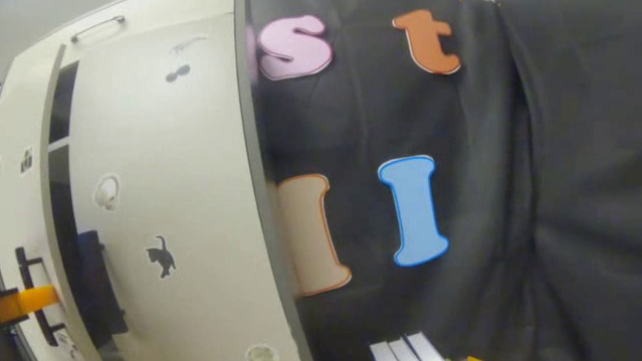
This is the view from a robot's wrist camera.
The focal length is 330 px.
Comparing the point at (149, 113) and the point at (561, 91), the smaller distance from the camera belongs to the point at (149, 113).
When the point at (157, 273) and the point at (366, 205) are compared by distance to the camera, the closer is the point at (157, 273).
The distance of the point at (149, 113) from the point at (366, 205) is about fifty-four centimetres.
The point at (367, 50) appears at a camera distance of eighty-five centimetres.
The camera is separated from the point at (119, 352) by thirty-four centimetres.
The point at (407, 45) has a depth from the camera of eighty-six centimetres.
The vector from the point at (561, 91) to the point at (157, 273) has a length of one hundred centimetres.
